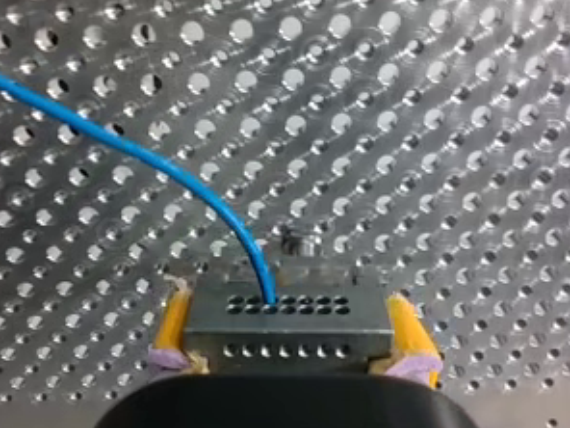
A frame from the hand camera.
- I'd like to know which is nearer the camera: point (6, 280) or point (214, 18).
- Point (214, 18).
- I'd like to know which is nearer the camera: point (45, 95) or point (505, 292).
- Point (45, 95).
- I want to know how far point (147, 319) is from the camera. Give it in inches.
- 11.9 inches.
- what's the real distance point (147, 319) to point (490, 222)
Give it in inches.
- 7.0 inches.
